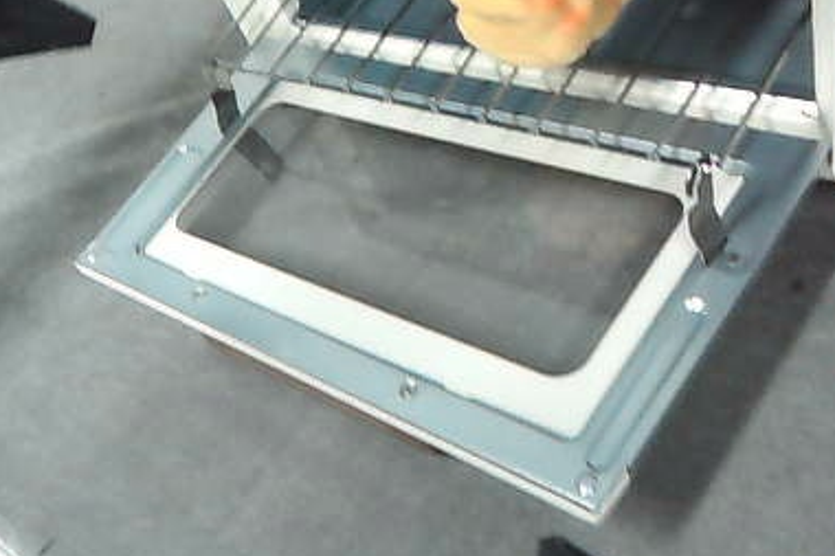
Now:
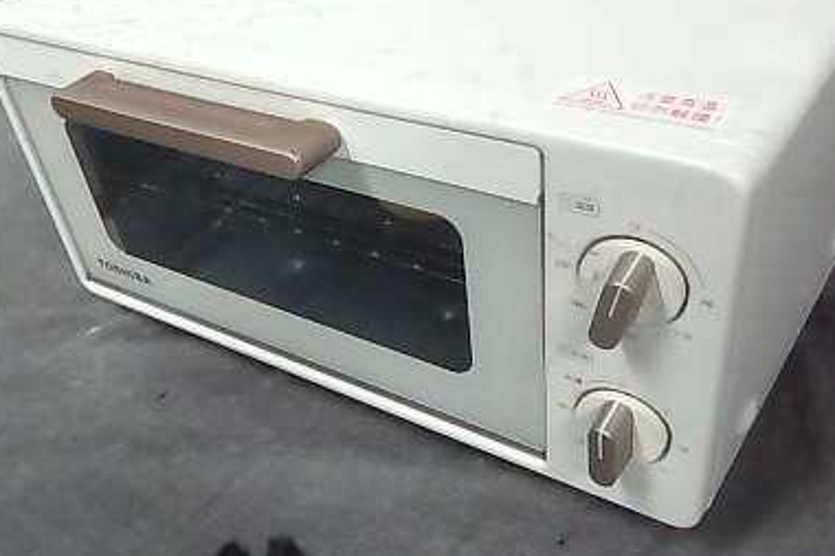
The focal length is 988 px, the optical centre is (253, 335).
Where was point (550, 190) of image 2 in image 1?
out of view
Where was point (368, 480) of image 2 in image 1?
[603, 219]
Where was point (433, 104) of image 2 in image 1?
out of view
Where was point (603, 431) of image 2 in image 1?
out of view
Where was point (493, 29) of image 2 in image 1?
out of view
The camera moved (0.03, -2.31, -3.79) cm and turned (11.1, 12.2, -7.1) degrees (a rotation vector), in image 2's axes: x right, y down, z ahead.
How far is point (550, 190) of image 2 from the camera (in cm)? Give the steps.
Match in image 1: out of view, so can't triangulate
Depth by eye ≈ 33.3 cm
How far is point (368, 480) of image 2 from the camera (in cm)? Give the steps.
Match in image 1: (603, 219)
Lens distortion: small
Without the rotation = (603, 219) rotated by (-11.1, -12.2, 7.1) degrees = (379, 442)
Parallax in y = 442 - 480 = -38 px
Pixels from centre = 442 - 335 = 107 px
Depth = (focal length × move down - pixels from centre × move ahead) / parallax = (988 × (-2.31) - 107 × (-3.79)) / (-38) = (-2282.28 - (-405.53)) / (-38) = -1876.75 / (-38) = 49.4 cm
